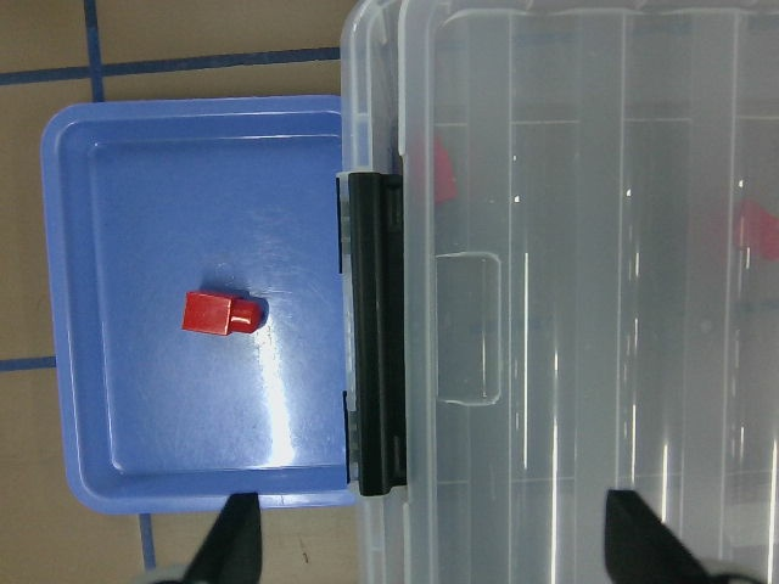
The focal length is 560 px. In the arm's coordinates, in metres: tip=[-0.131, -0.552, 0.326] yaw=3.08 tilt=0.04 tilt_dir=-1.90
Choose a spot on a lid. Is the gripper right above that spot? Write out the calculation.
Lid: pixel (174, 197)
Spot straight below the gripper: (403, 335)
Gap right in the picture: about -0.191 m
Gap up in the picture: about 0.119 m
Picture right, in the arm's axes = (cos(yaw), sin(yaw)) = (cos(3.08), sin(3.08)) = (-0.998, 0.062)
Picture up, in the arm's axes = (-sin(yaw), cos(yaw)) = (-0.062, -0.998)
Move = gap right * picture right + gap up * picture up = -0.191 * (-0.998, 0.062) + 0.119 * (-0.062, -0.998) = (0.183, -0.131) m
New position = tip + move = (-0.131, -0.552) + (0.183, -0.131) = (0.052, -0.683) m
Distance to move = sqrt(0.183^2 + (-0.131)^2) = 0.225 m
Lined up (within 0.02 m)? 0.225 >= 0.02, so no
